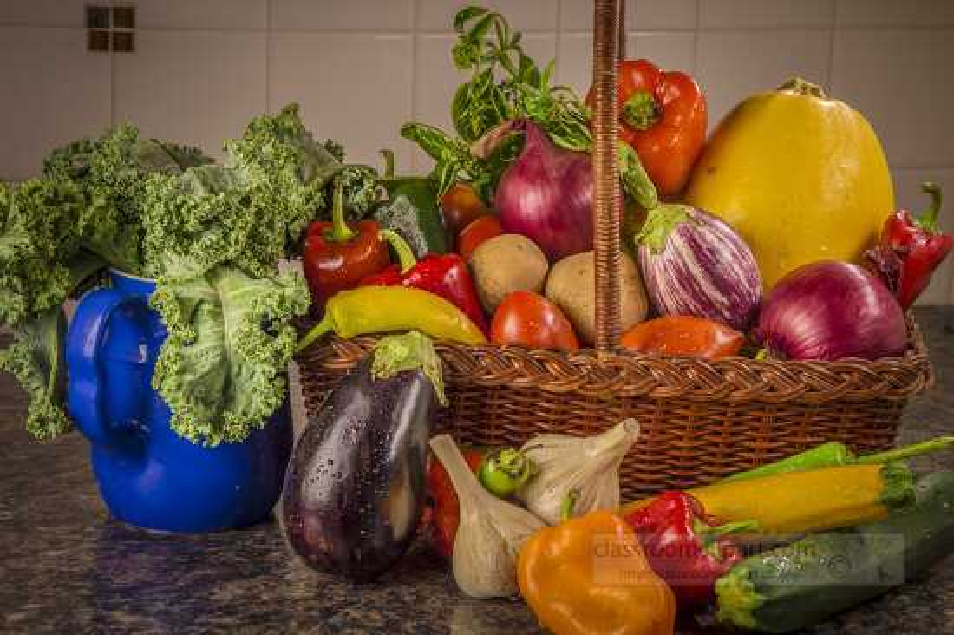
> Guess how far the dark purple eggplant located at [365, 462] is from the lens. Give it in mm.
Close to 1064 mm.
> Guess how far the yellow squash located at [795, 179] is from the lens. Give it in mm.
Close to 1330 mm.
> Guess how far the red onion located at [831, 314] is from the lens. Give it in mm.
Close to 1185 mm.
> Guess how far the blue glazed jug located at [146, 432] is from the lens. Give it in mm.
Close to 1144 mm.
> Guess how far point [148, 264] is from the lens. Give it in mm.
Close to 1135 mm.
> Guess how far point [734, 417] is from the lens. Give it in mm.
Close to 1153 mm.
